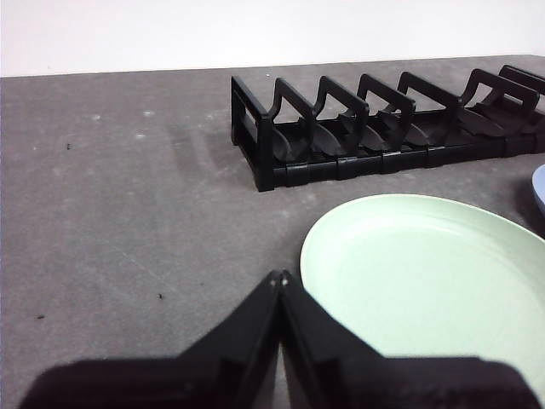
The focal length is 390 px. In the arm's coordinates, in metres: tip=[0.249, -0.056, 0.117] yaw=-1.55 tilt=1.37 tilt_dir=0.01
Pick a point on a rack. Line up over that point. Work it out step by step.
Rack: at (383, 128)
Where the gripper would land: below the picture
Error right in the picture ~ 0.137 m
Error up in the picture ~ 0.364 m
Picture right, in the arm's axes = (cos(yaw), sin(yaw)) = (cos(-1.55), sin(-1.55)) = (0.021, -1.000)
Picture up, in the arm's axes = (-sin(yaw), cos(yaw)) = (1.000, 0.021)
Move = error right * picture right + error up * picture up = 0.137 * (0.021, -1.000) + 0.364 * (1.000, 0.021) = (0.367, -0.129) m
New position = tip + move = (0.249, -0.056) + (0.367, -0.129) = (0.616, -0.185) m
Length of the move = sqrt(0.367**2 + (-0.129)**2) = 0.389 m
Lined up before the move (within 0.02 m)? 0.389 >= 0.02, so no
